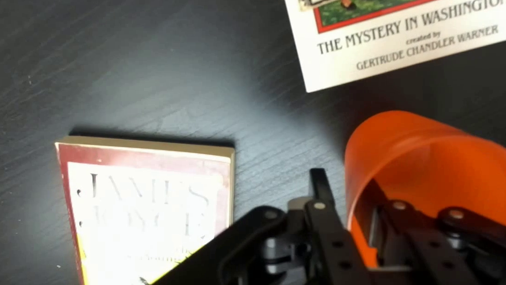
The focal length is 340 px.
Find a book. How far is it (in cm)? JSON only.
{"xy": [145, 212], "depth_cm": 21.9}
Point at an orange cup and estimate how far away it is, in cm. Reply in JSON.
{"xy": [442, 175], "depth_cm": 20.5}
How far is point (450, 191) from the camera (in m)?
0.195
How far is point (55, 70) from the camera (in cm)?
20.3
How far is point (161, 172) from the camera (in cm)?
21.1
